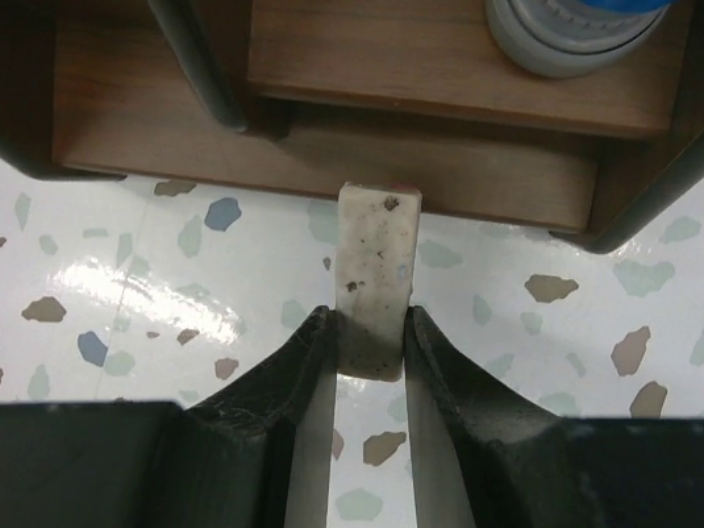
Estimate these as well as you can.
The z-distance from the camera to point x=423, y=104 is 11.3 cm.
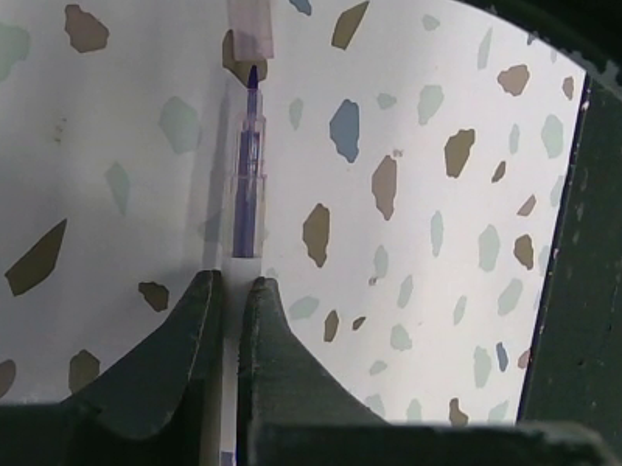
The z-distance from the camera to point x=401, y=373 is 22.5 cm.
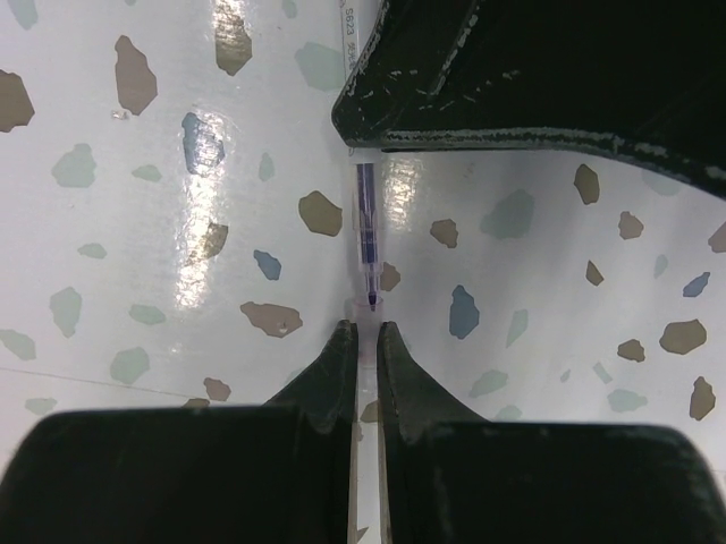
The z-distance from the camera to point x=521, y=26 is 8.1 cm.
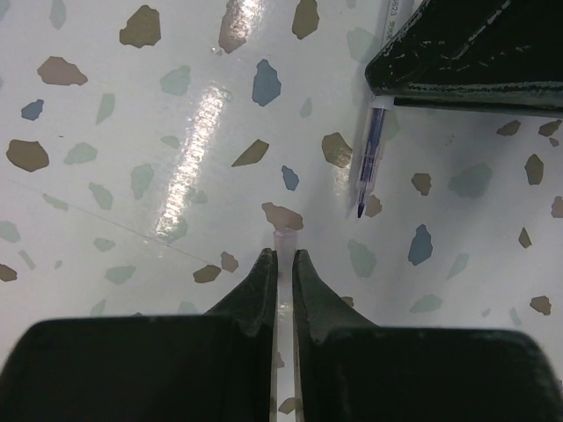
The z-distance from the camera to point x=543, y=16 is 8.8 cm.
